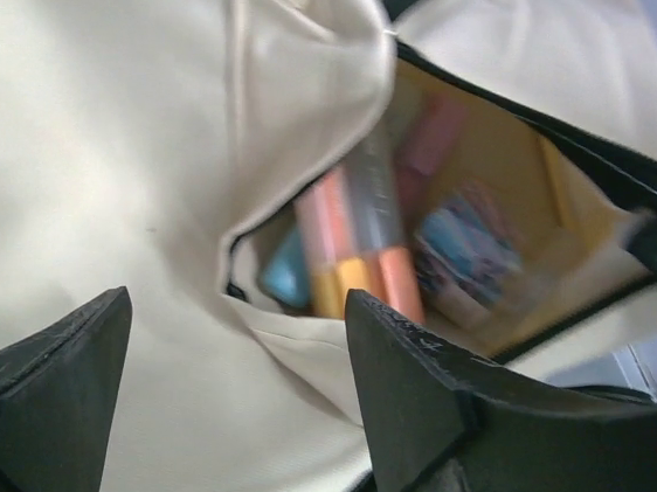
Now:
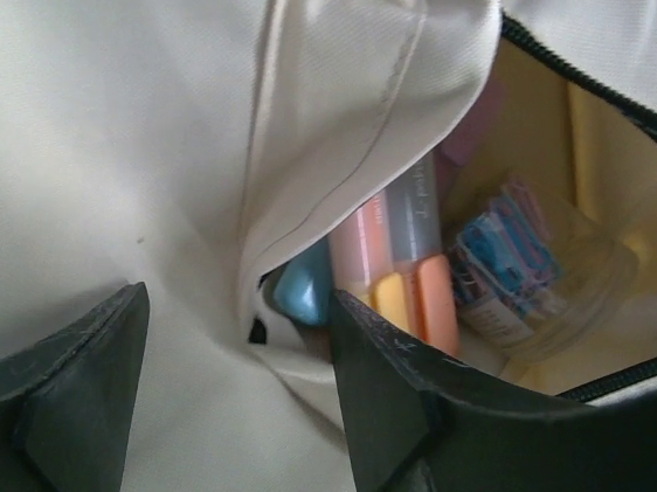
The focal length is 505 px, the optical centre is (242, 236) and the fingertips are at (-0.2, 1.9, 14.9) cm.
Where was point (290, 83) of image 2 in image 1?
[254, 104]
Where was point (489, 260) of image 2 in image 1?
[443, 249]
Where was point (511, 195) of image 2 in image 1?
[464, 196]
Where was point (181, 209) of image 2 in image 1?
[184, 205]
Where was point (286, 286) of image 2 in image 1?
[271, 271]
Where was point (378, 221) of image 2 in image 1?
[338, 214]
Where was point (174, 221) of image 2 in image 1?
[179, 214]
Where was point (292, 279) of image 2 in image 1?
[276, 265]
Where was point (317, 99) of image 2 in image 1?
[274, 114]
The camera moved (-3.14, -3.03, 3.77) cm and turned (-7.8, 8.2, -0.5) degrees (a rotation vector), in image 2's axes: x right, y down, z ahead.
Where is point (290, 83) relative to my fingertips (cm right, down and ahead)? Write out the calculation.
Same point in image 1: (254, 104)
Lens distortion: small
Corrected for the turn = (254, 104) rotated by (7.8, -8.2, 0.5) degrees = (182, 26)
Disparity in x = 182 - 290 = -108 px
Pixels from centre = 182 - 242 = -60 px
Depth = (focal length * move right - pixels from centre * move ahead) / disparity = (505 * (-3.14) - (-60) * 3.77) / (-108) = (-1585.7 - (-226.2)) / (-108) = -1359.5 / (-108) = 12.6 cm
Right of the camera = (x - centre x) * depth / focal length = (290 - 242) * 12.6 / 505 = 1.2 cm
Down from the camera = (y - centre y) * depth / focal length = (83 - 236) * 12.6 / 505 = -3.8 cm
From the fingertips = (right, down, depth) - fingertips = (1.2, -3.8, 12.6) - (-0.2, 1.9, 14.9) = (1.4, -5.7, -2.3) cm
Between the fingers? no
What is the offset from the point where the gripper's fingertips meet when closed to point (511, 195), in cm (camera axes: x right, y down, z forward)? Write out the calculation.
Same point in image 1: (464, 196)
Lens distortion: small
Corrected for the turn = (464, 196) rotated by (7.8, -8.2, 0.5) degrees = (386, 131)
Disparity in x = 386 - 511 = -125 px
Pixels from centre = 386 - 242 = 144 px
Depth = (focal length * move right - pixels from centre * move ahead) / disparity = (505 * (-3.14) - 144 * 3.77) / (-125) = (-1585.7 - 542.88) / (-125) = -2128.58 / (-125) = 17.0 cm
Right of the camera = (x - centre x) * depth / focal length = (511 - 242) * 17.0 / 505 = 9.1 cm
Down from the camera = (y - centre y) * depth / focal length = (195 - 236) * 17.0 / 505 = -1.4 cm
From the fingertips = (right, down, depth) - fingertips = (9.1, -1.4, 17.0) - (-0.2, 1.9, 14.9) = (9.3, -3.3, 2.1) cm
Between the fingers? no
